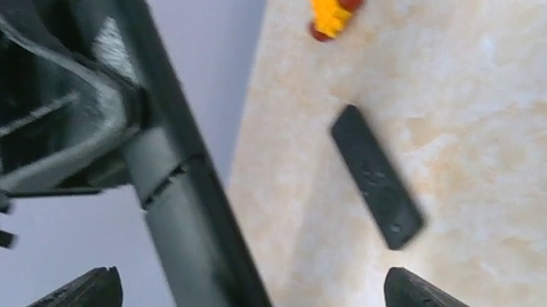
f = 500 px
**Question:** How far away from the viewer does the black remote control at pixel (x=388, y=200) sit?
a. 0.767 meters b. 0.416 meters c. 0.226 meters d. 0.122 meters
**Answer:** b

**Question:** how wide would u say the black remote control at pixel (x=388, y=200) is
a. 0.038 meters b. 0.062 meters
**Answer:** a

